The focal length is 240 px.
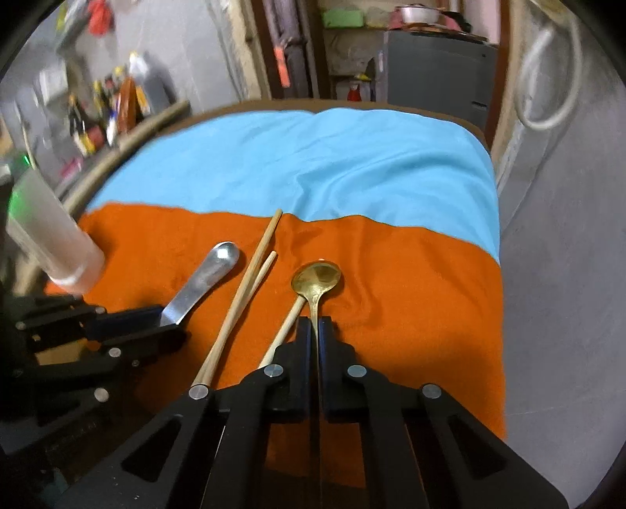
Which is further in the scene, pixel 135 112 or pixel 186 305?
pixel 135 112

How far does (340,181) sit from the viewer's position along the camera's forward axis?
0.592ft

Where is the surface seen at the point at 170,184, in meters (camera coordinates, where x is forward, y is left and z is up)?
(0.220, 0.151, 0.084)

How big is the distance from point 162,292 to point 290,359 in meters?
0.12

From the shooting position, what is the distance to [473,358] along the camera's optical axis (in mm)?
102

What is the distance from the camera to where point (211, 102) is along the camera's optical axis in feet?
1.88

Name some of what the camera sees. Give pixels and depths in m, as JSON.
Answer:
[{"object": "gold spoon", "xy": [318, 279], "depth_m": 0.140}]

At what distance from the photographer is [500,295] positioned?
0.13 meters

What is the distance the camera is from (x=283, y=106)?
262mm

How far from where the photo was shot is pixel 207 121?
0.27 meters

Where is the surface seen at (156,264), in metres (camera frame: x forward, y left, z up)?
(0.167, 0.125, -0.003)

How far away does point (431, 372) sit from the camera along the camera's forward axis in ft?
0.34

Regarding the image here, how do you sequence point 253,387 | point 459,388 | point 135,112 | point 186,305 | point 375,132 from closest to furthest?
point 253,387 → point 459,388 → point 186,305 → point 375,132 → point 135,112

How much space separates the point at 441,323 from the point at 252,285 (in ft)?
0.37

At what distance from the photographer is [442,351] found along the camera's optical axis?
108 mm

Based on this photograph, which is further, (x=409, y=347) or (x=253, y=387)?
(x=409, y=347)

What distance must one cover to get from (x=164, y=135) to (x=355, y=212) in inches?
13.78

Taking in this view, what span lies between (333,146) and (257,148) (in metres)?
0.08
